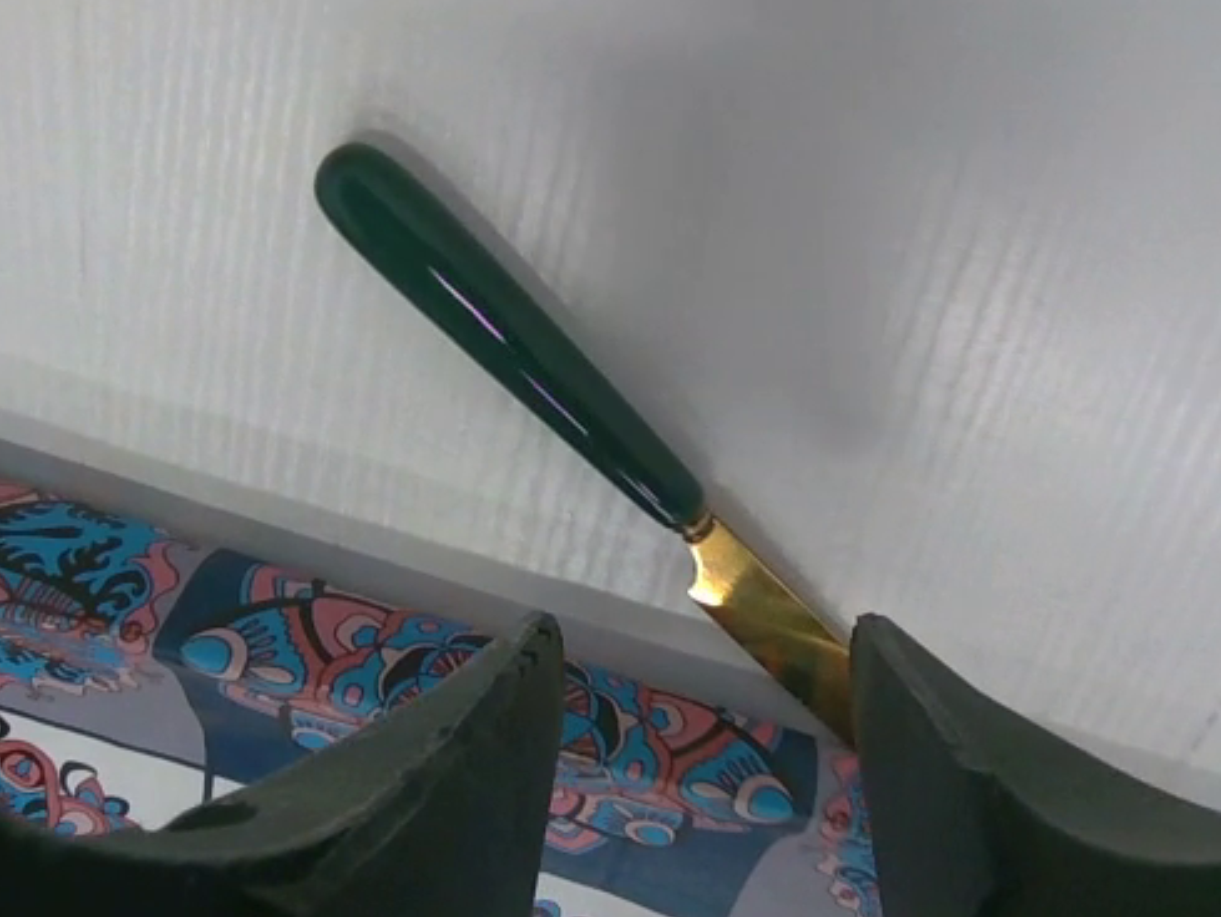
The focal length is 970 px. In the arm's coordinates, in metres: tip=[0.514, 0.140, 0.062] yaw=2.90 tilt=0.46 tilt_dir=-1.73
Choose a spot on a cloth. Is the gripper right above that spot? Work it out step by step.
Cloth: pixel (150, 621)
Spot straight below the gripper: (715, 543)
Gap right in the picture ≈ -0.098 m
Gap up in the picture ≈ -0.009 m
Picture right, in the arm's axes = (cos(yaw), sin(yaw)) = (cos(2.90), sin(2.90)) = (-0.971, 0.239)
Picture up, in the arm's axes = (-sin(yaw), cos(yaw)) = (-0.239, -0.971)
Move = gap right × picture right + gap up × picture up = -0.098 × (-0.971, 0.239) + (-0.009) × (-0.239, -0.971) = (0.097, -0.015) m
Target = tip + move = (0.514, 0.140) + (0.097, -0.015) = (0.611, 0.125) m
Length of the move = √(0.097² + (-0.015)²) = 0.098 m
Lined up (within 0.02 m)? 0.098 ≥ 0.02, so no
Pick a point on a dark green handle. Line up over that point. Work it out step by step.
Dark green handle: pixel (382, 210)
Spot straight below the gripper: (715, 543)
Gap right in the picture ≈ -0.051 m
Gap up in the picture ≈ 0.058 m
Picture right, in the arm's axes = (cos(yaw), sin(yaw)) = (cos(2.90), sin(2.90)) = (-0.971, 0.239)
Picture up, in the arm's axes = (-sin(yaw), cos(yaw)) = (-0.239, -0.971)
Move = gap right × picture right + gap up × picture up = -0.051 × (-0.971, 0.239) + 0.058 × (-0.239, -0.971) = (0.036, -0.069) m
Target = tip + move = (0.514, 0.140) + (0.036, -0.069) = (0.550, 0.071) m
Length of the move = √(0.036² + (-0.069)²) = 0.078 m
Lined up before moving (within 0.02 m)? 0.078 ≥ 0.02, so no
